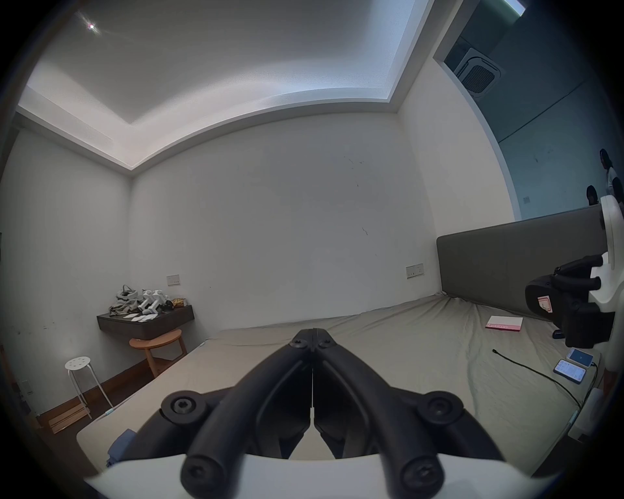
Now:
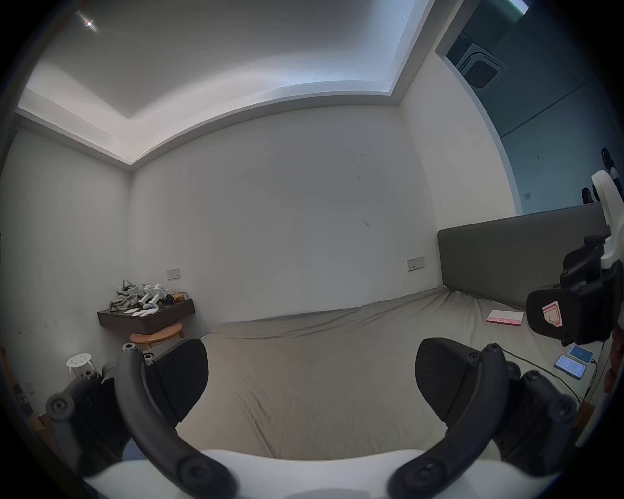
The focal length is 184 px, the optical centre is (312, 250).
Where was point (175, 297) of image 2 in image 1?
[174, 303]
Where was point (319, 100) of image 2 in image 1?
[318, 108]
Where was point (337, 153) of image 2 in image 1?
[336, 160]
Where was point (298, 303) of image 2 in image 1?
[297, 310]
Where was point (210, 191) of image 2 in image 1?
[210, 198]
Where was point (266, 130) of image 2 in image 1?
[265, 137]
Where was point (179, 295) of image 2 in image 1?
[178, 301]
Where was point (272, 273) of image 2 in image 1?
[271, 281]
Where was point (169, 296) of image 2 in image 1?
[168, 302]
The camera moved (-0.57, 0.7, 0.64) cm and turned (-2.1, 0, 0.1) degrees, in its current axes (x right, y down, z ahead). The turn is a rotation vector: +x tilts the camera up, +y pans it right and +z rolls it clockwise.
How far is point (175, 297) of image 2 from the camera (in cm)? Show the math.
Same point in image 1: (174, 303)
Lens distortion: too large to triangulate
Depth by eye ~ 130.3 cm
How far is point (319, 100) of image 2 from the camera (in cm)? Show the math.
Same point in image 1: (318, 108)
Lens distortion: too large to triangulate
Depth by eye ~ 134.8 cm
